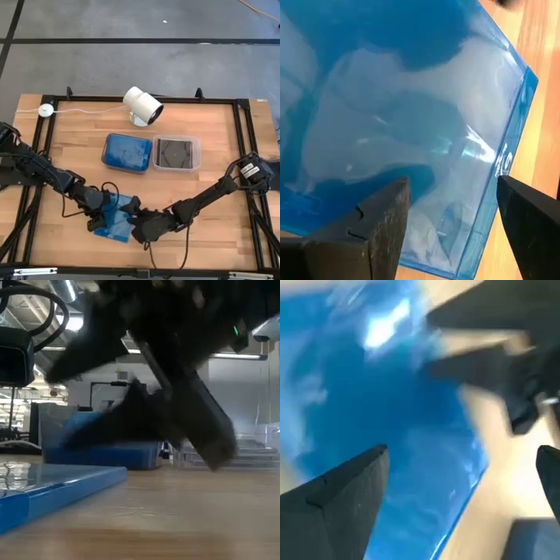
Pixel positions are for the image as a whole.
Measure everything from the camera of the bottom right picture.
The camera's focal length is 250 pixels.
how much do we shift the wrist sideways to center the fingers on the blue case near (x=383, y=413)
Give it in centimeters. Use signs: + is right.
-4.5
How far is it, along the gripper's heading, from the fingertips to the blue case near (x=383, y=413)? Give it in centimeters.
5.8
